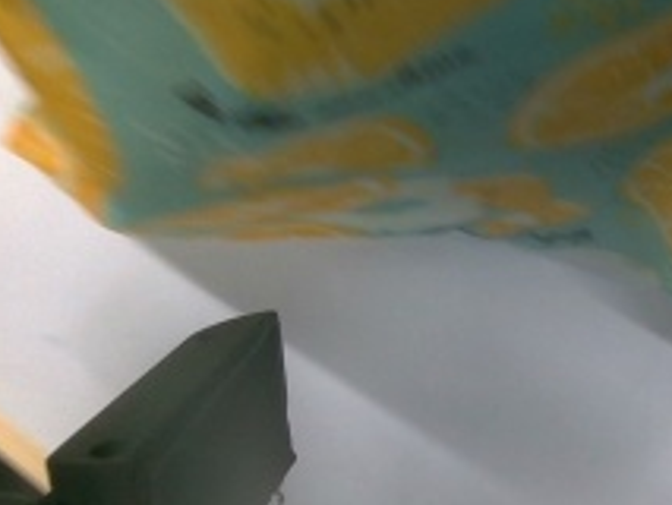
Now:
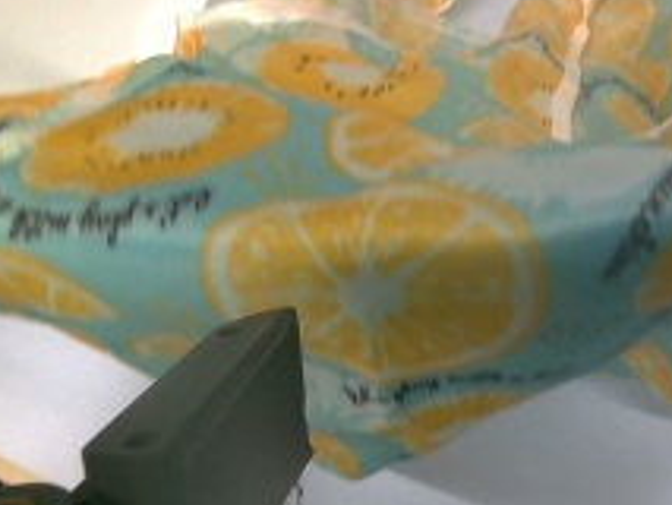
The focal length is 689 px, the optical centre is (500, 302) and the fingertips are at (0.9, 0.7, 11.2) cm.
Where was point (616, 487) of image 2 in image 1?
[598, 437]
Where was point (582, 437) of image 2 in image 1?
[562, 347]
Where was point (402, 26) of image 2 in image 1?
out of view
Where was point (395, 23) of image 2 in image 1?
out of view
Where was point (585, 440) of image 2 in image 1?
[562, 351]
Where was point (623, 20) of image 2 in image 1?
out of view
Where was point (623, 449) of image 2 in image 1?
[611, 375]
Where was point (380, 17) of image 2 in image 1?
out of view
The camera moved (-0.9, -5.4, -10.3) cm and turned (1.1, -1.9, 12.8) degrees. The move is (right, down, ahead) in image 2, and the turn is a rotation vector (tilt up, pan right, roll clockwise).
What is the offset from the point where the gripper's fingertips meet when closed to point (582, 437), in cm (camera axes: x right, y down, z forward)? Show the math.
Match in image 1: (562, 347)
Lens distortion: small
Without the rotation = (562, 347) rotated by (-1.1, 1.9, -12.8) degrees = (595, 343)
Disparity in y = 343 - 437 = -94 px
Pixels from centre = 343 - 302 = 41 px
Depth = (focal length · move down - pixels from centre · move ahead) / disparity = (689 · (-5.4) - 41 · (-10.3)) / (-94) = (-3720.6 - (-422.3)) / (-94) = -3298.3 / (-94) = 35.1 cm
Right of the camera = (x - centre x) · depth / focal length = (582 - 500) · 35.1 / 689 = 4.2 cm
Down from the camera = (y - centre y) · depth / focal length = (437 - 302) · 35.1 / 689 = 6.9 cm
From the fingertips = (right, down, depth) - fingertips = (4.2, 6.9, 35.1) - (0.9, 0.7, 11.2) = (3.3, 6.2, 23.9) cm
Between the fingers? no
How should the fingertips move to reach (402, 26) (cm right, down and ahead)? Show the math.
Match in image 1: out of view, so can't triangulate
Depth by eye ≈ 33.3 cm
Right of the camera = (x - centre x) · depth / focal length = (402 - 500) · 33.3 / 689 = -4.7 cm
Down from the camera = (y - centre y) · depth / focal length = (26 - 302) · 33.3 / 689 = -13.3 cm
From the fingertips = (right, down, depth) - fingertips = (-4.7, -13.3, 33.3) - (0.9, 0.7, 11.2) = (-5.6, -14.0, 22.1) cm
Between the fingers? no
